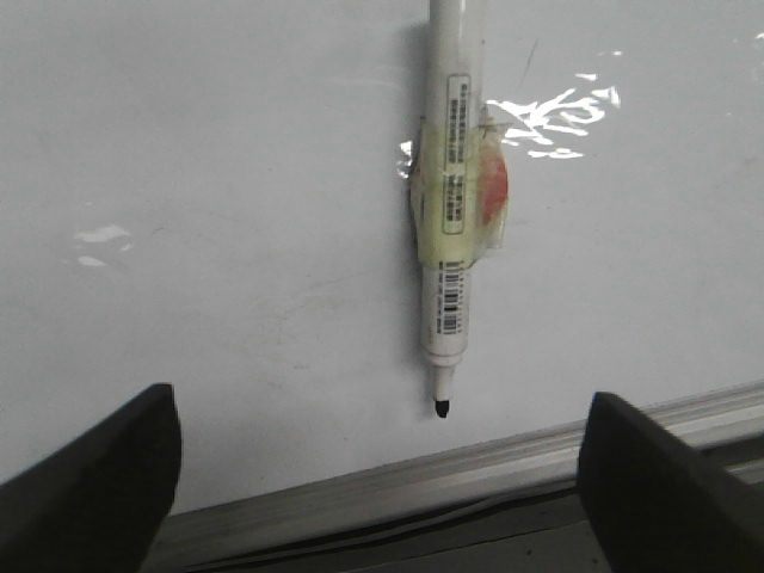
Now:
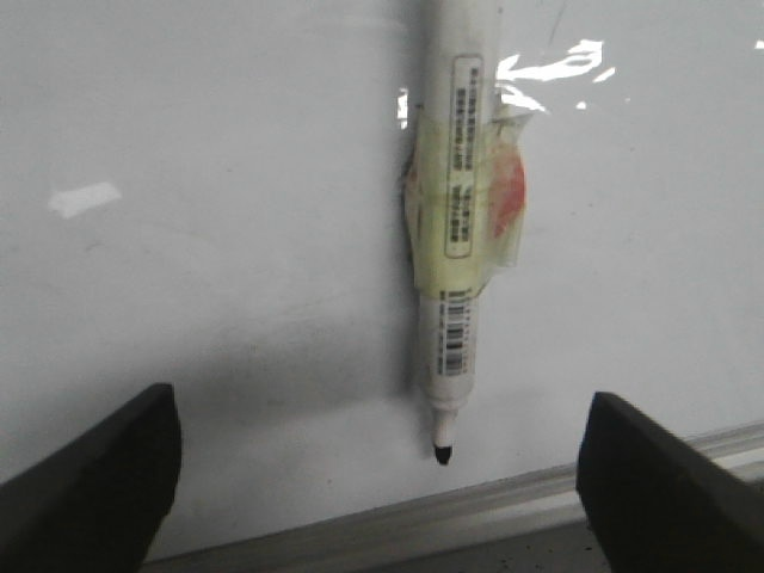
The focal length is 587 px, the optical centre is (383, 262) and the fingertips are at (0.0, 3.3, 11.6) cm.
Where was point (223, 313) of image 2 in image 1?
[260, 287]
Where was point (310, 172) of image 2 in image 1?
[335, 174]
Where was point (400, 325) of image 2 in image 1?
[408, 300]
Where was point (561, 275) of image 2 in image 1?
[540, 259]
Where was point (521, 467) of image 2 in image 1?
[510, 429]
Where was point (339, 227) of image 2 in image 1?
[357, 218]
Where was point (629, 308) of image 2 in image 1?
[599, 288]
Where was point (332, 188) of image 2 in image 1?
[352, 186]
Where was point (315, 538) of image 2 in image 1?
[331, 492]
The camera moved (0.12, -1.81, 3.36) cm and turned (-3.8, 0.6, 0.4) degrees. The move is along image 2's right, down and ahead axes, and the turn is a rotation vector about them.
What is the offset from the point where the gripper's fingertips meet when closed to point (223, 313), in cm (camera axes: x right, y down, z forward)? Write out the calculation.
Same point in image 1: (260, 287)
Lens distortion: small
Corrected for the turn = (260, 287) rotated by (3.8, -0.6, -0.4) degrees = (254, 249)
Disparity in y = 249 - 313 = -64 px
Pixels from centre = 249 - 262 = -13 px
Depth = (focal length * move down - pixels from centre * move ahead) / disparity = (587 * (-1.81) - (-13) * 3.36) / (-64) = (-1062.47 - (-43.68)) / (-64) = -1018.79 / (-64) = 15.9 cm
Right of the camera = (x - centre x) * depth / focal length = (223 - 383) * 15.9 / 587 = -4.3 cm
Down from the camera = (y - centre y) * depth / focal length = (313 - 262) * 15.9 / 587 = 1.4 cm
From the fingertips = (right, down, depth) - fingertips = (-4.3, 1.4, 15.9) - (0.0, 3.3, 11.6) = (-4.3, -1.9, 4.3) cm
Between the fingers? no
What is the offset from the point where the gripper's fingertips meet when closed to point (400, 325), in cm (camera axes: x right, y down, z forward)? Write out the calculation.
Same point in image 1: (408, 300)
Lens distortion: small
Corrected for the turn = (408, 300) rotated by (3.8, -0.6, -0.4) degrees = (402, 261)
Disparity in y = 261 - 325 = -64 px
Pixels from centre = 261 - 262 = -1 px
Depth = (focal length * move down - pixels from centre * move ahead) / disparity = (587 * (-1.81) - (-1) * 3.36) / (-64) = (-1062.47 - (-3.36)) / (-64) = -1059.11 / (-64) = 16.5 cm
Right of the camera = (x - centre x) * depth / focal length = (400 - 383) * 16.5 / 587 = 0.5 cm
Down from the camera = (y - centre y) * depth / focal length = (325 - 262) * 16.5 / 587 = 1.8 cm
From the fingertips = (right, down, depth) - fingertips = (0.5, 1.8, 16.5) - (0.0, 3.3, 11.6) = (0.5, -1.5, 4.9) cm
Between the fingers? no
